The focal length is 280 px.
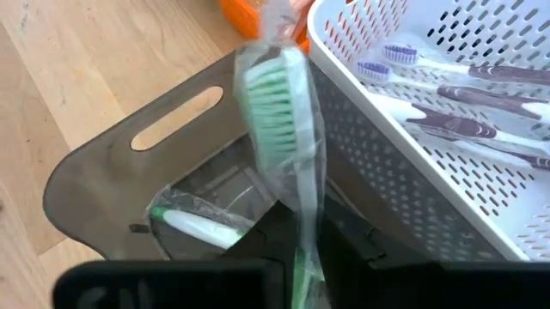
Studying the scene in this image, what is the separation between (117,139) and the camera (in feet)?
0.434

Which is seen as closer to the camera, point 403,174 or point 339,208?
point 339,208

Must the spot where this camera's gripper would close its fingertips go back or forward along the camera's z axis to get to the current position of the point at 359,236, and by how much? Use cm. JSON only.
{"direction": "back", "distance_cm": 4.0}

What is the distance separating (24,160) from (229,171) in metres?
0.153

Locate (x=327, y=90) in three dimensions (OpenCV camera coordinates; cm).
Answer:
(2.8, -3.6, 15.3)

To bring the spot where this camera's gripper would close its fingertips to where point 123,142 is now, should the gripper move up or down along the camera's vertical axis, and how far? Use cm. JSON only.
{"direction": "up", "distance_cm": 2.5}

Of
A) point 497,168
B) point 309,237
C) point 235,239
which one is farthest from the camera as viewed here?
point 497,168

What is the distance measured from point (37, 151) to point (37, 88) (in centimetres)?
5.6

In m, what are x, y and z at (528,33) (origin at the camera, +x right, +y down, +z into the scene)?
(0.162, -0.079, 0.178)

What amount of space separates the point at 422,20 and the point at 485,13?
42mm

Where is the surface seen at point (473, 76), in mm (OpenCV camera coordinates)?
(137, -55, 191)

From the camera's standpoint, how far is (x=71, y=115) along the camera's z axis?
0.218 metres

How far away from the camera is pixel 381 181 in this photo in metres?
0.155

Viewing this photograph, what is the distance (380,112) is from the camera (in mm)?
131

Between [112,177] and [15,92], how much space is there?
157mm

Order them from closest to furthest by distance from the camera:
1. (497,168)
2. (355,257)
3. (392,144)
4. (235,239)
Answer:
(355,257), (392,144), (235,239), (497,168)

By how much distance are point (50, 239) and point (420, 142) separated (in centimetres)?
27.1

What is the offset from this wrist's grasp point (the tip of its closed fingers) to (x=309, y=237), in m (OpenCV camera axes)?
(0.000, 0.006, -0.025)

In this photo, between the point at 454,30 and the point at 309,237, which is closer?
the point at 309,237

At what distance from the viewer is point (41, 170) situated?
0.203 meters

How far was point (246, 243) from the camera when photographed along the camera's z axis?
6.6 cm

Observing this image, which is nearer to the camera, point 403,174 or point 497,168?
point 403,174

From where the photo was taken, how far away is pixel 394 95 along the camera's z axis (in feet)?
0.679

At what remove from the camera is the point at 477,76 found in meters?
0.190

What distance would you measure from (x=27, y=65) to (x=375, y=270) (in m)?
0.304

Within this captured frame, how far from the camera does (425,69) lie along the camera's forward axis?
0.207 meters

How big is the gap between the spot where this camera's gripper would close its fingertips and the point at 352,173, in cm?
8.2
